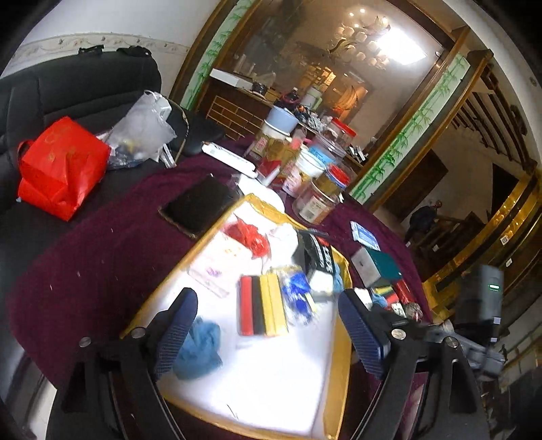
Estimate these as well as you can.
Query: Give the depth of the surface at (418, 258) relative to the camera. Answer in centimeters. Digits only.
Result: 280
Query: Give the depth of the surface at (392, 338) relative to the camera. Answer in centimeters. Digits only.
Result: 7
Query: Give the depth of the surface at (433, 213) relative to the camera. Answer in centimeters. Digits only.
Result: 253
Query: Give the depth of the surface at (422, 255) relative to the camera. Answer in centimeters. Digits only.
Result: 286
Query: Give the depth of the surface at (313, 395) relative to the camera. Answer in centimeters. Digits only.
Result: 19
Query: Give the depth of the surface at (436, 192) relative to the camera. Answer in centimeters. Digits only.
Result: 373
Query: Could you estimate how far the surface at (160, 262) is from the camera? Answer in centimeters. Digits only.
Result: 22
